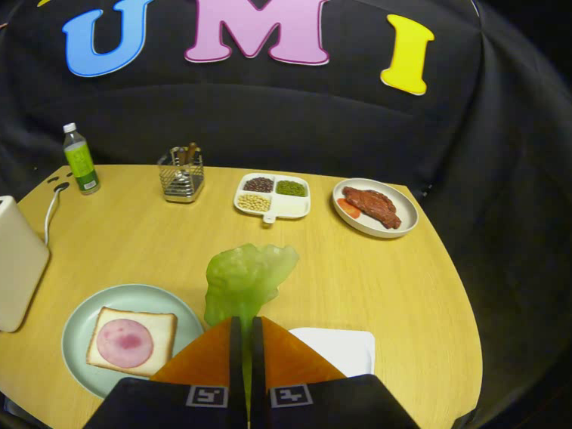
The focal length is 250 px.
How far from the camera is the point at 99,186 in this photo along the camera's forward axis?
529 millimetres

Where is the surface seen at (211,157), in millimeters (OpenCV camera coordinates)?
(-211, -191, 674)

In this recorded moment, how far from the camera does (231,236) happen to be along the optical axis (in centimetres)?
43.1

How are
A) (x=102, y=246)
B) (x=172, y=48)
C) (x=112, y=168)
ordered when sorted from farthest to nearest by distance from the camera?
1. (x=112, y=168)
2. (x=172, y=48)
3. (x=102, y=246)

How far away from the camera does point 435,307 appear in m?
0.331

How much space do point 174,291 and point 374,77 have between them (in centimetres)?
72.2

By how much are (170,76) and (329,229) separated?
586 mm

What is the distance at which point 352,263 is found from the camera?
1.319 feet

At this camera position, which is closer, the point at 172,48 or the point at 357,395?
the point at 357,395

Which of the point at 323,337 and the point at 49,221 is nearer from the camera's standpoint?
the point at 323,337

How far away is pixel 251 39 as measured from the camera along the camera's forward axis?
45.7 centimetres

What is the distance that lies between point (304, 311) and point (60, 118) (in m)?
0.961

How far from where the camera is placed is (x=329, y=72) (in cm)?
53.2

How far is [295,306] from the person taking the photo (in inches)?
12.82

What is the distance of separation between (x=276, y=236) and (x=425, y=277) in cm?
28.8

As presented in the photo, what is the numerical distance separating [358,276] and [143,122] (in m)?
0.697

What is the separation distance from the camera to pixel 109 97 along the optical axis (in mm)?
507

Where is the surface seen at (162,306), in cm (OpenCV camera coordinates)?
(-16.1, 14.1, 27.8)

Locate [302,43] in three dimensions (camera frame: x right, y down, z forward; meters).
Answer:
(0.063, -0.486, 0.473)

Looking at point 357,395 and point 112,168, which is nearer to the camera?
point 357,395

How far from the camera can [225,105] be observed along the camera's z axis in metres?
0.577

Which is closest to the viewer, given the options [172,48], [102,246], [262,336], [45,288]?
[262,336]

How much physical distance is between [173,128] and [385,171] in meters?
0.658
